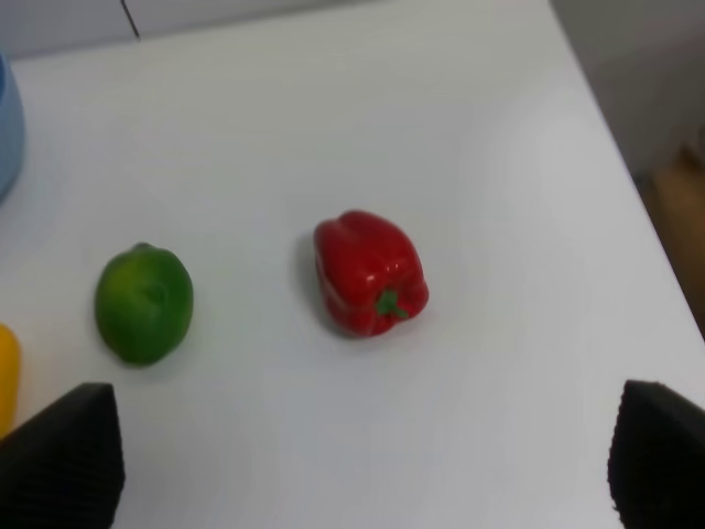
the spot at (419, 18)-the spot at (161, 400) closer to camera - the spot at (161, 400)
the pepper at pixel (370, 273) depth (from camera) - 433 millimeters
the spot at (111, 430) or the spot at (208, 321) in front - the spot at (111, 430)
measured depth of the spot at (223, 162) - 544 millimeters
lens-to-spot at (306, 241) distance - 509 millimeters
